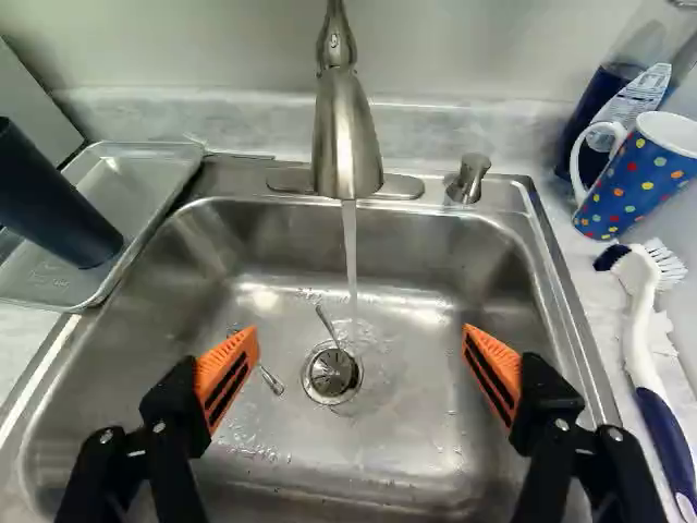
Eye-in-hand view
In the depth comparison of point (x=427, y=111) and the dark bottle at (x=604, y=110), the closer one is the dark bottle at (x=604, y=110).
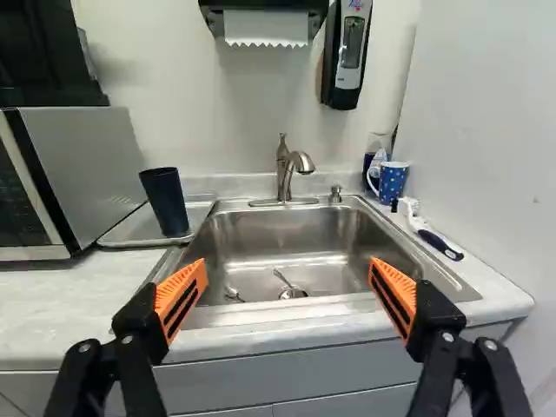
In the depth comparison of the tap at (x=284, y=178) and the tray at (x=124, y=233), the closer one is the tray.
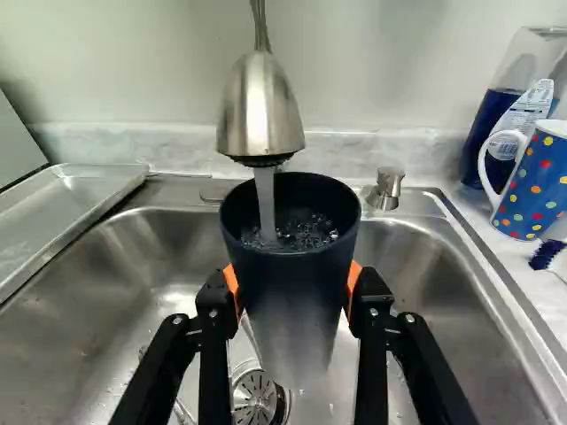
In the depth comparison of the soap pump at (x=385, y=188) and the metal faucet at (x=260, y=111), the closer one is the metal faucet.
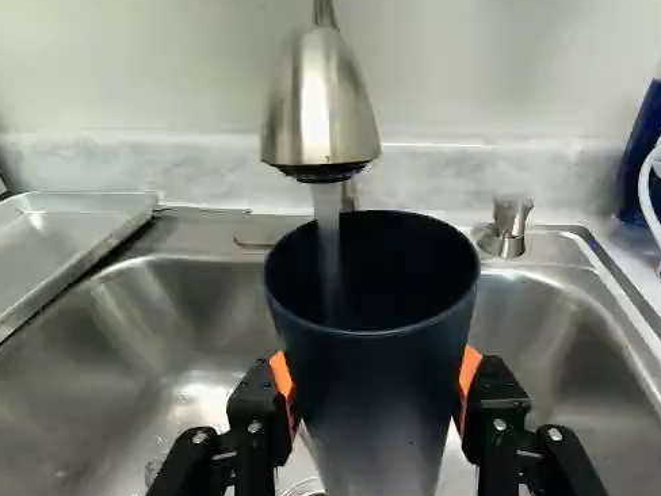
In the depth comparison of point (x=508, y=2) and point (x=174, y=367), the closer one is point (x=508, y=2).
